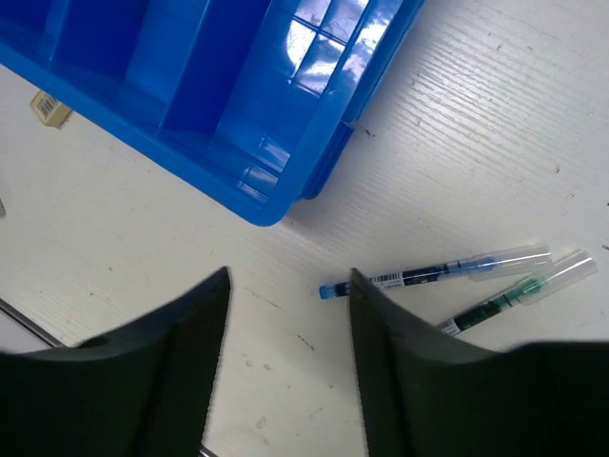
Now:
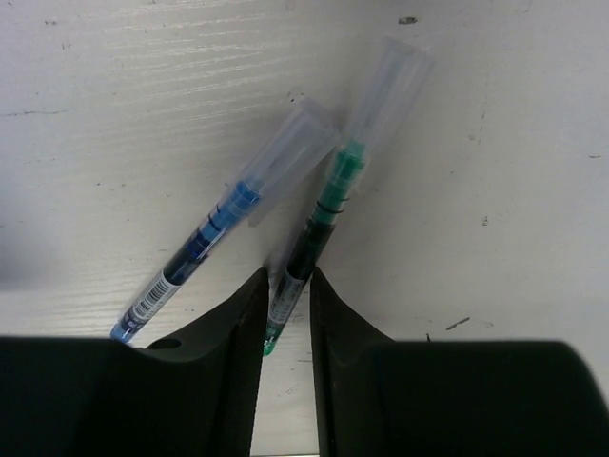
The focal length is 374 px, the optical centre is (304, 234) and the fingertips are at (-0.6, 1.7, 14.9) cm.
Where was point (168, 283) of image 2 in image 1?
[402, 278]
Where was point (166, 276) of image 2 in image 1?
[403, 274]
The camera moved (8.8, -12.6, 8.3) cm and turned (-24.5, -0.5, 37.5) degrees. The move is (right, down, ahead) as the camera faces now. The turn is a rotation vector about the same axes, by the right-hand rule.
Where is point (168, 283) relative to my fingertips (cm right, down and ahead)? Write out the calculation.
In image 1: (402, 278)
Lens distortion: small
Without the rotation = (402, 278) rotated by (24.5, 0.5, -37.5) degrees = (366, 48)
Disparity in y = 48 - 283 = -235 px
Pixels from centre = 48 - 234 = -186 px
Depth = (focal length × move down - pixels from centre × move ahead) / disparity = (374 × (-12.6) - (-186) × 8.3) / (-235) = (-4712.4 - (-1543.8)) / (-235) = -3168.6 / (-235) = 13.5 cm
Right of the camera = (x - centre x) × depth / focal length = (168 - 304) × 13.5 / 374 = -4.9 cm
Down from the camera = (y - centre y) × depth / focal length = (283 - 234) × 13.5 / 374 = 1.8 cm
Offset = (right, down, depth) - fingertips = (-4.9, 1.8, 13.5) - (-0.6, 1.7, 14.9) = (-4.3, 0.1, -1.4) cm
Between the fingers? maybe
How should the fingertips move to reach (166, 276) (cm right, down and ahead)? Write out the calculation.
In image 1: (403, 274)
Lens distortion: small
Without the rotation = (403, 274) rotated by (24.5, 0.5, -37.5) degrees = (365, 43)
Disparity in y = 43 - 276 = -233 px
Pixels from centre = 43 - 234 = -191 px
Depth = (focal length × move down - pixels from centre × move ahead) / disparity = (374 × (-12.6) - (-191) × 8.3) / (-233) = (-4712.4 - (-1585.3)) / (-233) = -3127.1 / (-233) = 13.4 cm
Right of the camera = (x - centre x) × depth / focal length = (166 - 304) × 13.4 / 374 = -4.9 cm
Down from the camera = (y - centre y) × depth / focal length = (276 - 234) × 13.4 / 374 = 1.5 cm
Offset = (right, down, depth) - fingertips = (-4.9, 1.5, 13.4) - (-0.6, 1.7, 14.9) = (-4.3, -0.2, -1.5) cm
Between the fingers? maybe
